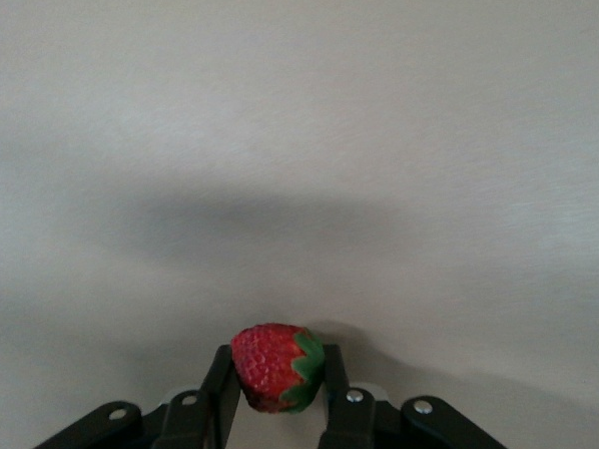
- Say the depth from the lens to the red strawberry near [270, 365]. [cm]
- 13.5 cm
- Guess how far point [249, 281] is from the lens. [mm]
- 176 mm
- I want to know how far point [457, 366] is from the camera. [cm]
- 15.1 cm
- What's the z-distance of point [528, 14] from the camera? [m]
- 0.141 m
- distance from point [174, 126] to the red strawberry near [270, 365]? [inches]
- 4.7 in
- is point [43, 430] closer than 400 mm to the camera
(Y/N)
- Y
